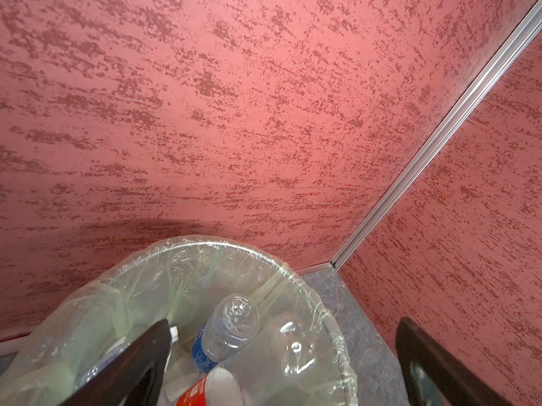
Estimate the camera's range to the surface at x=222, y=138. The z-distance from the camera to the surface at x=222, y=138 is 31.1 centimetres.
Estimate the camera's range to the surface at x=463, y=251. The z-distance from the camera to the surface at x=463, y=251 is 57.9 centimetres.
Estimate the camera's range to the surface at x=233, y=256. The z-distance from the camera to the surface at x=233, y=256 is 31.4 centimetres.
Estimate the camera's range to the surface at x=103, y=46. The z-distance from the camera to the surface at x=103, y=46 is 20.4 centimetres.
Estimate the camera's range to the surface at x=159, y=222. The z-distance from the camera to the surface at x=159, y=222 is 36.0 centimetres.
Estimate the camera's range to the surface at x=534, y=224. The z-distance from the camera to the surface at x=534, y=224 is 47.9 centimetres.
